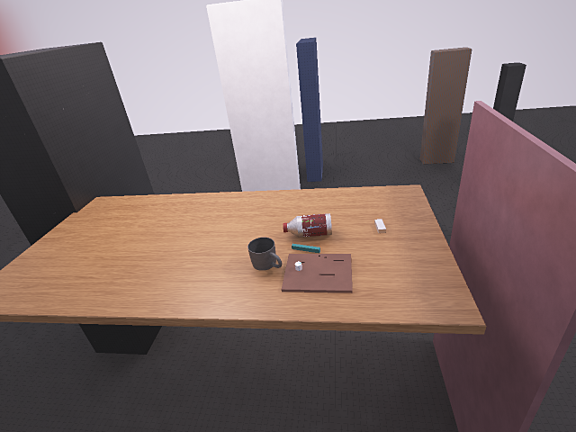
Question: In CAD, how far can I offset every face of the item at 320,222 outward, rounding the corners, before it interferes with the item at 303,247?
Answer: about 1.3 inches

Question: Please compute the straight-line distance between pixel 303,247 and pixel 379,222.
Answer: about 10.2 inches

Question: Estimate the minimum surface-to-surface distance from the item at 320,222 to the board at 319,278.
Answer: about 2.9 inches

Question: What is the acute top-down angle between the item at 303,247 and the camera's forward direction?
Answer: about 66 degrees

